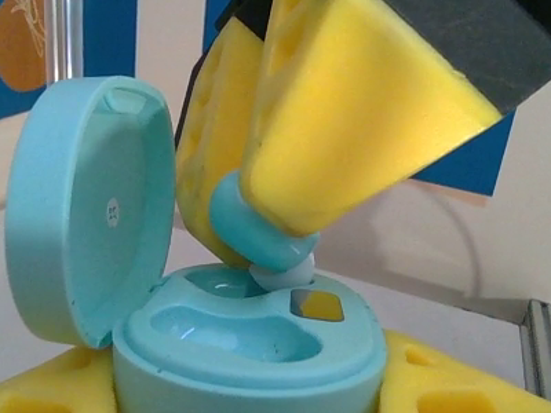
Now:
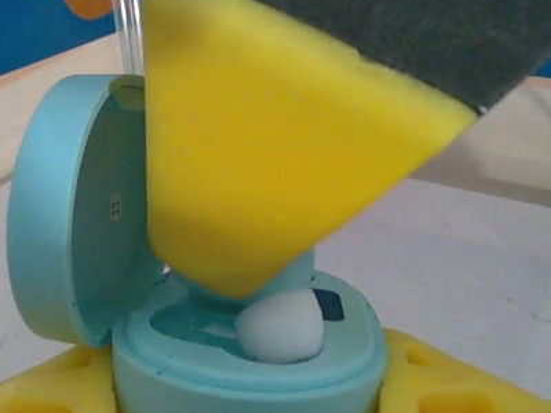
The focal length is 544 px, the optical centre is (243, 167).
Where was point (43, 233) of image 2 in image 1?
moved
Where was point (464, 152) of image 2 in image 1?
[371, 246]
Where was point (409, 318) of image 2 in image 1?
hidden
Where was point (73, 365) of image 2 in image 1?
on the gripper
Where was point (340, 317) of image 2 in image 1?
on the gripper
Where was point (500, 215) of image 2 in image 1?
[400, 309]
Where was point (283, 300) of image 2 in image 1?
moved
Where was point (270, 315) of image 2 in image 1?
moved
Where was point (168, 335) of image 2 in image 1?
moved
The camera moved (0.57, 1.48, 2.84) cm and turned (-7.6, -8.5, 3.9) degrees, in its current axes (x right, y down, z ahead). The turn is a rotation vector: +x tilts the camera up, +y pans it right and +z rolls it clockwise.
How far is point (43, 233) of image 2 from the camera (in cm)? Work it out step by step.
Match in image 1: it moved, so can't triangulate
Depth by eye ≈ 6.2 cm
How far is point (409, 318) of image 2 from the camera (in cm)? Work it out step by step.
Match in image 1: hidden, so can't triangulate
Depth by eye ≈ 46.2 cm
